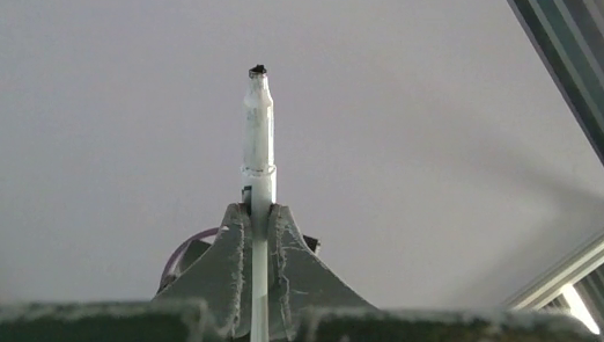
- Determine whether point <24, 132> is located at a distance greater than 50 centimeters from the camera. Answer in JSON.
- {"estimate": true}
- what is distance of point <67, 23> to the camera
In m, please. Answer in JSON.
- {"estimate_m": 0.699}
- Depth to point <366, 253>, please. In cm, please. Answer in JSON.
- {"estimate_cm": 80.9}
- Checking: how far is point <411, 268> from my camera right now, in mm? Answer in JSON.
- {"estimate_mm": 825}
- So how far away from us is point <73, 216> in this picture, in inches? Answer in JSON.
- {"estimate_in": 28.4}
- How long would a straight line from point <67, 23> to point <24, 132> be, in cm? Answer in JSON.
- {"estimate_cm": 17.1}
